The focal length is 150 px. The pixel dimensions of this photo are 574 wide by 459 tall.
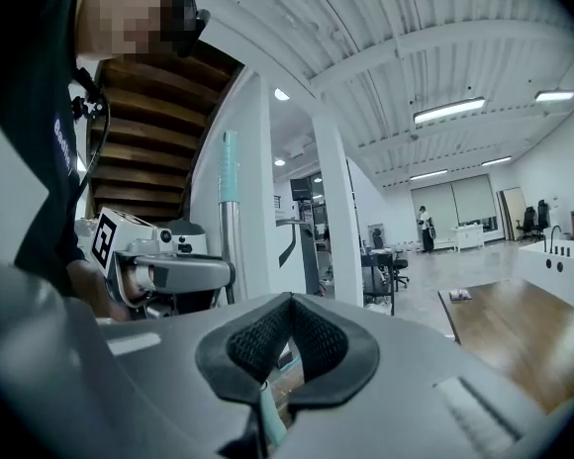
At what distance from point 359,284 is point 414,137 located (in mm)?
2463

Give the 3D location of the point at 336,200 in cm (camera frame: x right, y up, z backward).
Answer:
(51.0, 29.6, -145.8)

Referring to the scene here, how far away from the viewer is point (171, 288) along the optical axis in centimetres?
12.0

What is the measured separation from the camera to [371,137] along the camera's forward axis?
7.757 ft

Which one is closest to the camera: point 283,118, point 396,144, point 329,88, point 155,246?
point 155,246

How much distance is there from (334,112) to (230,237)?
2.239 m

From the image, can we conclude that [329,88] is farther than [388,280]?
No

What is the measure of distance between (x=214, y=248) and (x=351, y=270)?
132.8 centimetres

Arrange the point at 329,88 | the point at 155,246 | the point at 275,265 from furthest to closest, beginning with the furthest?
1. the point at 329,88
2. the point at 275,265
3. the point at 155,246

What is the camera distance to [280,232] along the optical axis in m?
1.335

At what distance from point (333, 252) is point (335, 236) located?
0.169 metres

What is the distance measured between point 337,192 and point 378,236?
6.944 feet

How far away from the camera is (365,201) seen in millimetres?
5881

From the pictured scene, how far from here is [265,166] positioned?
3.062 ft

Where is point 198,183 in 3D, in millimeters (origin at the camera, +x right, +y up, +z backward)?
(-1195, 602, -1798)

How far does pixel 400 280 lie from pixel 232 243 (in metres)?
3.323

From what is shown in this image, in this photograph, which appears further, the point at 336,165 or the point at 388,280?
the point at 388,280

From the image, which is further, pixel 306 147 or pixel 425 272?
pixel 306 147

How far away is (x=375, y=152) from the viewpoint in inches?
100.46

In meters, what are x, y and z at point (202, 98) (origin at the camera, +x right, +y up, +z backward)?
(-0.832, 1.238, -1.028)

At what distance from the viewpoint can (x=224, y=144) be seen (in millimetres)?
154

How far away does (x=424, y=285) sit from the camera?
213.7cm

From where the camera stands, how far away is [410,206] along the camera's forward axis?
466.5 centimetres
